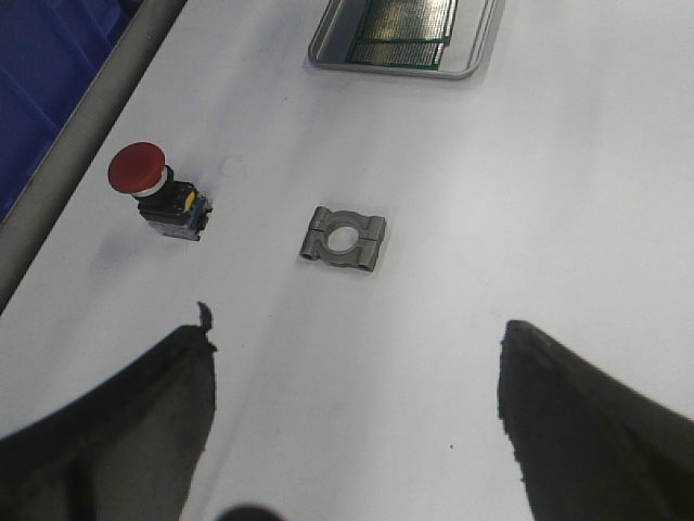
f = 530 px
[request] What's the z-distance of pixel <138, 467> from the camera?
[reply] 8 centimeters
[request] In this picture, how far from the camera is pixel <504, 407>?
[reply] 11 centimeters
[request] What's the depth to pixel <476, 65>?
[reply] 42 centimeters
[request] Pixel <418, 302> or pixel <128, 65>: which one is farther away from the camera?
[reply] pixel <128, 65>
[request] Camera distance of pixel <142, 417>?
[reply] 8 centimeters
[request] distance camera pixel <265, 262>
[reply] 38 centimeters
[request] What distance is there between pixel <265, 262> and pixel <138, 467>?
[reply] 30 centimeters
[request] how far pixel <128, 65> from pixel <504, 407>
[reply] 45 centimeters
